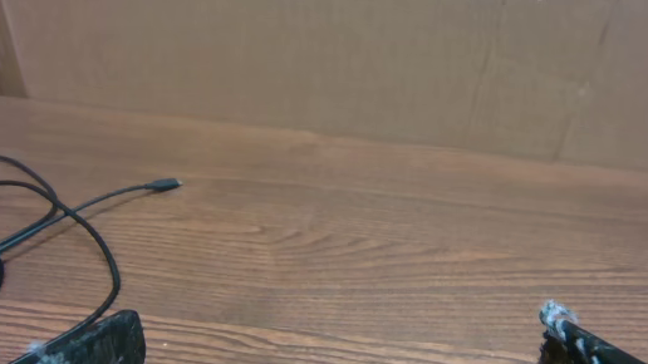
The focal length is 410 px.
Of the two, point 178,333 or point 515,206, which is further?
point 515,206

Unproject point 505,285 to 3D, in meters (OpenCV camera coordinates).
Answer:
(0.161, 0.092, 0.350)

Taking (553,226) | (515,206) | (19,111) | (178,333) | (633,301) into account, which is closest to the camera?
(178,333)

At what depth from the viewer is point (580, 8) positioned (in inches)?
19.93

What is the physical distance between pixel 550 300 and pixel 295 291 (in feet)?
0.72

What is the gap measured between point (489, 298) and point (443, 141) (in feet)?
1.04

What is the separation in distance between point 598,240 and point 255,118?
47.5 cm

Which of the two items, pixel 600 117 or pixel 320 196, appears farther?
pixel 600 117

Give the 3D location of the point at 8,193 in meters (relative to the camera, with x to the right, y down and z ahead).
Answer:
(-0.317, 0.012, 0.427)

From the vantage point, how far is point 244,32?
568mm

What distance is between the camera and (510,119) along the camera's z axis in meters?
0.58

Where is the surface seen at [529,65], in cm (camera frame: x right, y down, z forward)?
(28.2, -16.0, 54.5)

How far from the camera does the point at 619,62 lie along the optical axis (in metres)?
0.53

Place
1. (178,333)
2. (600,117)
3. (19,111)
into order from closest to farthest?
1. (178,333)
2. (600,117)
3. (19,111)

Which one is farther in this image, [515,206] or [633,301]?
[515,206]

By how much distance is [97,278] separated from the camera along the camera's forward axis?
1.084 ft

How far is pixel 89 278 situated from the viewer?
0.33m

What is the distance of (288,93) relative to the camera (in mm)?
601

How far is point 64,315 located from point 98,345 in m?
0.27

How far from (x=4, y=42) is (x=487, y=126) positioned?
708 mm

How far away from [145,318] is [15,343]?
0.253 ft

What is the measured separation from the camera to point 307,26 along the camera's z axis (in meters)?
0.56

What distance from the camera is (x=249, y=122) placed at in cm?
62.7
